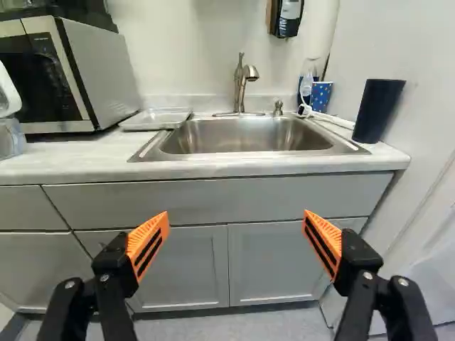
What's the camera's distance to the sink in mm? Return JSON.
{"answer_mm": 843}
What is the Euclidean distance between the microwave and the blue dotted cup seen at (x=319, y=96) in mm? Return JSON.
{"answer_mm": 942}
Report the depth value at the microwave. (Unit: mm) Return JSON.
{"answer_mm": 449}
